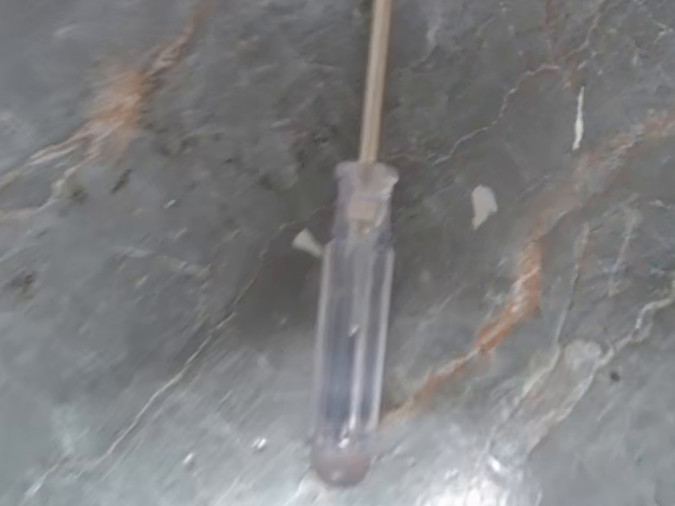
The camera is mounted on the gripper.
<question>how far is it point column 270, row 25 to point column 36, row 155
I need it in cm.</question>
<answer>6.4 cm</answer>
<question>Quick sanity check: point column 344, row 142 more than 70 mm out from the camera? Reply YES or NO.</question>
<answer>YES</answer>
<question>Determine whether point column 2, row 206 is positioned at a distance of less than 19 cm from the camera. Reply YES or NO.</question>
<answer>YES</answer>
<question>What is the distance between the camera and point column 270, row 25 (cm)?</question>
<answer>It's 13.6 cm away.</answer>
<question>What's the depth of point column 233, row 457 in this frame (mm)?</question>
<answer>I'd estimate 147 mm.</answer>
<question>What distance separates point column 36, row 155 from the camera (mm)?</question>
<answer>Approximately 139 mm.</answer>
